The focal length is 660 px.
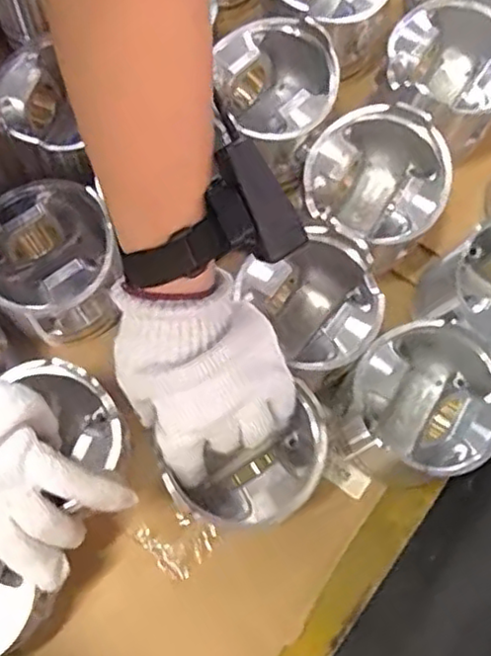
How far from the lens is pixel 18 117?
0.561 m

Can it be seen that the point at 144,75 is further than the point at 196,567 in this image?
No

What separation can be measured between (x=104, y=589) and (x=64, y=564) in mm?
77

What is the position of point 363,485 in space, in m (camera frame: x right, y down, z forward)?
(0.096, 0.130, 0.541)

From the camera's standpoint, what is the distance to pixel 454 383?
1.734 feet

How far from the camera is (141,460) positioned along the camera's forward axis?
0.538m

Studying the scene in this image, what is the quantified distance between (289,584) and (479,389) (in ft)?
0.684

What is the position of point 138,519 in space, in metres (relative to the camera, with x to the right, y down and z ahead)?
(-0.087, 0.155, 0.518)

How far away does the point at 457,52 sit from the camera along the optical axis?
1.993 feet

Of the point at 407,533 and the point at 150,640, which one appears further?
the point at 407,533

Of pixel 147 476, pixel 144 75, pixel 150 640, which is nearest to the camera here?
pixel 144 75

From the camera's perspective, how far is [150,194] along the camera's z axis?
35.5cm

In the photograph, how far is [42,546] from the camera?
41.9cm

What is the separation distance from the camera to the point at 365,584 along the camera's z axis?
522 millimetres

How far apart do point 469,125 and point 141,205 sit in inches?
13.84

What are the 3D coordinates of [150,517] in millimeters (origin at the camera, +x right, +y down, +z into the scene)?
(-77, 154, 520)

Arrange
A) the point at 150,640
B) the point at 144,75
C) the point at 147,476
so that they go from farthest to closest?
the point at 147,476, the point at 150,640, the point at 144,75

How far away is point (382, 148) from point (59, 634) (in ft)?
1.565

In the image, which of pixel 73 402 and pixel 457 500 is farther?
pixel 457 500

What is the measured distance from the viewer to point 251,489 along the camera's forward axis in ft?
1.440

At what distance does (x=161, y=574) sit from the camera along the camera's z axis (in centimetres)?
50.4

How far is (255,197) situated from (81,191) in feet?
0.658
